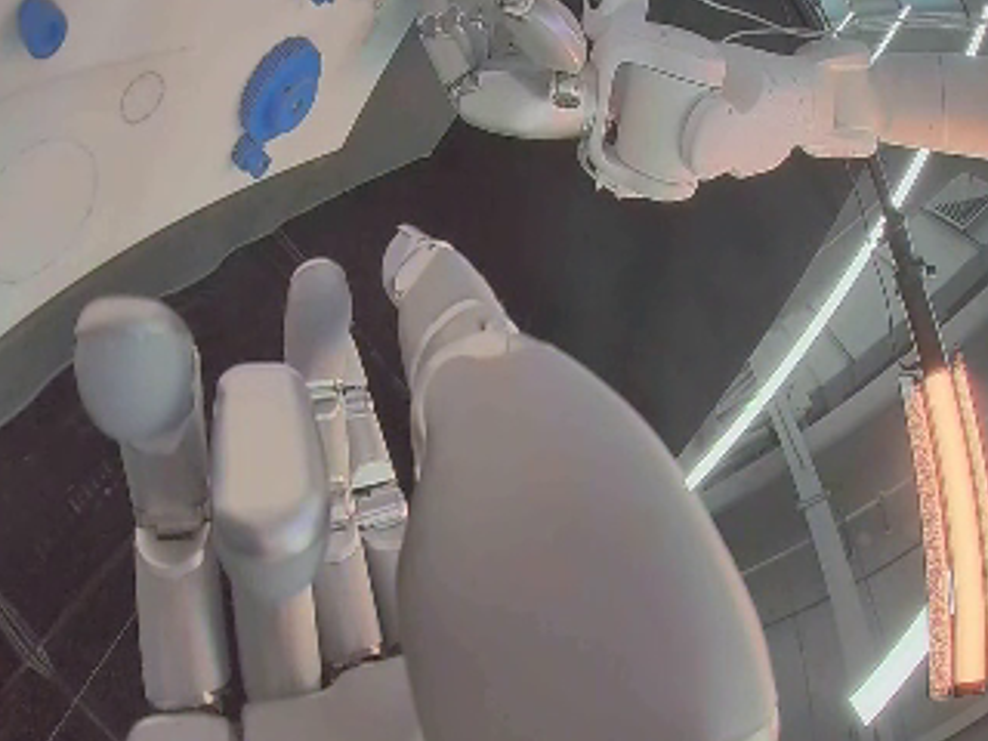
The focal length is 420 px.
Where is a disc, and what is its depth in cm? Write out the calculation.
Position in the image: (282, 84)
Endpoints: (252, 140), (310, 42)
Apparent size = sqrt((310 - 252)**2 + (140 - 42)**2) = 114 px
Real size ~ 6.1 cm
Depth = focal length * real size / apparent size = 420 * 6.1 / 114 = 22.5 cm
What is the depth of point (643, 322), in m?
1.18
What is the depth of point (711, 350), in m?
1.21
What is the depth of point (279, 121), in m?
0.23
